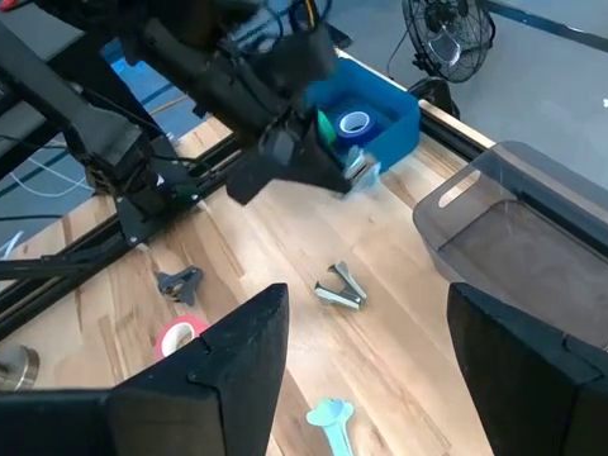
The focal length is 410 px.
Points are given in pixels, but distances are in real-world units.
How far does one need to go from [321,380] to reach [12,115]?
0.94 meters

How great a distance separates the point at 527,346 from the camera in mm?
68

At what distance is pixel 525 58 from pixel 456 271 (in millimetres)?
1829

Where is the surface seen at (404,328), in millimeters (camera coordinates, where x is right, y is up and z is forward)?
(103, -103, 414)

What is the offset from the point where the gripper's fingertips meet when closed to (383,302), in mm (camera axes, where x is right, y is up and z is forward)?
(67, -61, 332)

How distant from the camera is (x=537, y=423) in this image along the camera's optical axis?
6.5cm

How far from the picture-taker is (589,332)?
13.62 inches

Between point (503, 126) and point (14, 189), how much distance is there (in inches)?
114.37

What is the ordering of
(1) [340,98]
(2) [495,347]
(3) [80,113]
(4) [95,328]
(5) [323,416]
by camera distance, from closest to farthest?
(2) [495,347] → (5) [323,416] → (3) [80,113] → (4) [95,328] → (1) [340,98]

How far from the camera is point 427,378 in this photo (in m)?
0.38

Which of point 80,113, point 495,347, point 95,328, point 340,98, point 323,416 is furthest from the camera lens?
point 340,98

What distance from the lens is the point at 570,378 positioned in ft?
0.19

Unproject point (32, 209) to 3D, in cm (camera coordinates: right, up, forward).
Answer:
(-160.6, 10.8, 256.4)

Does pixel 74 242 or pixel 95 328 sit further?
pixel 74 242

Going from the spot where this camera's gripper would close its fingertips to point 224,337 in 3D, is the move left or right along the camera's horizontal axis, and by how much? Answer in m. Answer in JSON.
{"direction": "left", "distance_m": 0.033}

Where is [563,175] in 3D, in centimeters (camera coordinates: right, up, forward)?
(24.6, 5.0, 37.2)

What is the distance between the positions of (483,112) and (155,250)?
5.067 ft

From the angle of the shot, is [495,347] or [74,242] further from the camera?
[74,242]

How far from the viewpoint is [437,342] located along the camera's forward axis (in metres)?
0.39

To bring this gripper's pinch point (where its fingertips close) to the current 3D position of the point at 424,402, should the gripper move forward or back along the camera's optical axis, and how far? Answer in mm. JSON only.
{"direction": "forward", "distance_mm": 259}

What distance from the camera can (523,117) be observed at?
1.60 m

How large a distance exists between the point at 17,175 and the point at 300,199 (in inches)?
112.86

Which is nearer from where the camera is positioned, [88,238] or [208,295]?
[208,295]

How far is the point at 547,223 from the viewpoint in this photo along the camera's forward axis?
0.42 metres

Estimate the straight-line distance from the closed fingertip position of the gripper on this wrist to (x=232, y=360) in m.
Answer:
0.05

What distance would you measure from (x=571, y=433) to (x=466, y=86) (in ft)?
6.61

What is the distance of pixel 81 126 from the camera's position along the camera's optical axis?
511 millimetres
